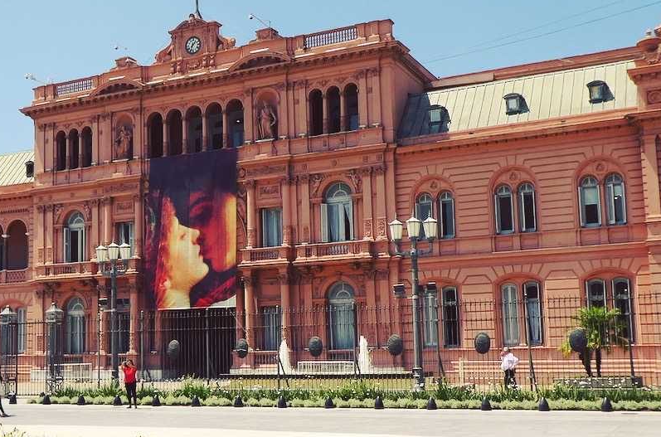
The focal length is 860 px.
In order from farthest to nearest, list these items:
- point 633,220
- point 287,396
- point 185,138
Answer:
1. point 185,138
2. point 633,220
3. point 287,396

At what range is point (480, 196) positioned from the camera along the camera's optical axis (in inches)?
1531

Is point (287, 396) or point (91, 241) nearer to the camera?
point (287, 396)

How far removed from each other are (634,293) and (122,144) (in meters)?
26.1

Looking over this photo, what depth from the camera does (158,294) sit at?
4199 centimetres

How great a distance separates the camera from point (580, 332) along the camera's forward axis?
31.0m

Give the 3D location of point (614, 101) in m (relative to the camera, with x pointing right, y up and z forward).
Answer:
(11.96, 4.95, 37.90)

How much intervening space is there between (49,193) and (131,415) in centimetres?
2614

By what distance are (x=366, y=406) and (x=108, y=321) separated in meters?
22.4

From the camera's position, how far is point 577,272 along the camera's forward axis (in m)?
36.7

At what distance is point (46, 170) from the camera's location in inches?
1847

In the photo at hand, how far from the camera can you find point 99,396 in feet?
96.0

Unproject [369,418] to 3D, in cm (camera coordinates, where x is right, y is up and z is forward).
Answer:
(95, -492, 2115)

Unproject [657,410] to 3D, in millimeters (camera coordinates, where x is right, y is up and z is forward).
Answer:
(7910, -4697, 21655)

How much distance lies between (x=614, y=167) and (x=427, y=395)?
1681 cm

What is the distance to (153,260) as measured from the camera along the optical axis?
139ft

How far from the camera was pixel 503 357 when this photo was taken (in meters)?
32.3

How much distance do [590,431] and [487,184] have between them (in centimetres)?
2263

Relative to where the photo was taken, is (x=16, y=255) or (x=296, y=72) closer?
(x=296, y=72)

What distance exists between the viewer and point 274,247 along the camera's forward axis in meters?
40.7

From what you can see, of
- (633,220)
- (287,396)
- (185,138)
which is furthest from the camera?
(185,138)

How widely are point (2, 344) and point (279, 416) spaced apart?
95.4ft
